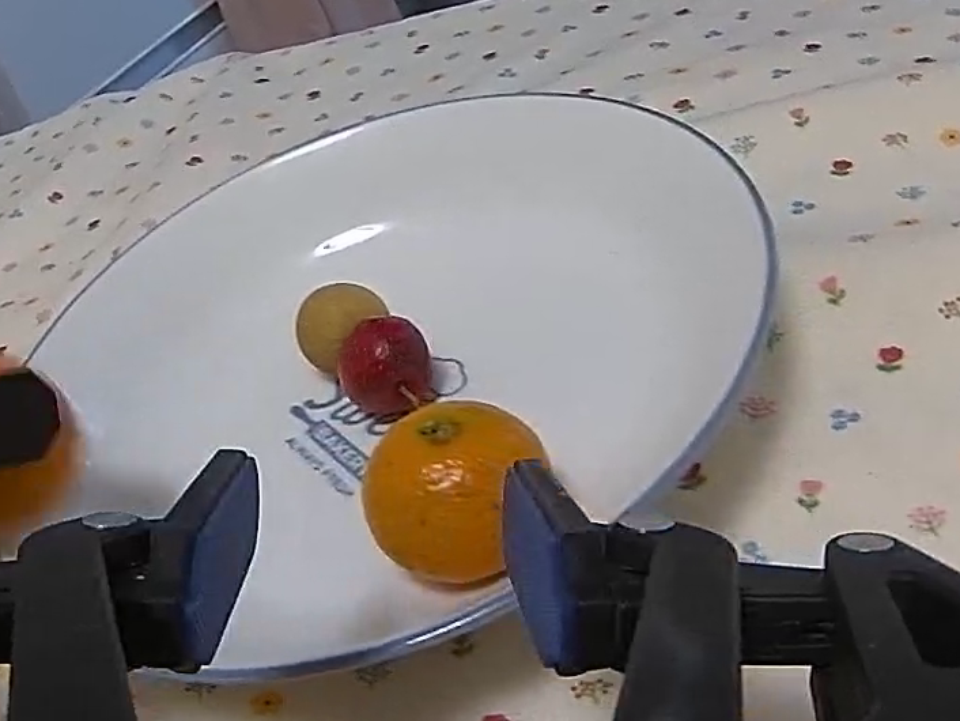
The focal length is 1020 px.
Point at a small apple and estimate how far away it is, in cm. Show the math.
Pixel: (381, 358)
Edges: (339, 370), (431, 363)
Apparent size = sqrt((431 - 339)^2 + (370 - 363)^2) = 92 px
Actual size: about 2.3 cm
Depth = focal length * actual size / apparent size = 1020 * 2.3 / 92 = 25.5 cm
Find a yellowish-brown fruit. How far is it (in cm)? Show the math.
Pixel: (335, 309)
Edges: (303, 356), (363, 287)
Apparent size = sqrt((363 - 303)^2 + (356 - 287)^2) = 91 px
Actual size: about 2.5 cm
Depth = focal length * actual size / apparent size = 1020 * 2.5 / 91 = 28.0 cm
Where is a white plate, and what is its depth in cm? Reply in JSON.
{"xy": [585, 253], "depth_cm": 27.5}
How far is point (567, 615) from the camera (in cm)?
9.4
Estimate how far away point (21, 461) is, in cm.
18.9
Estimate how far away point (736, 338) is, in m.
0.198
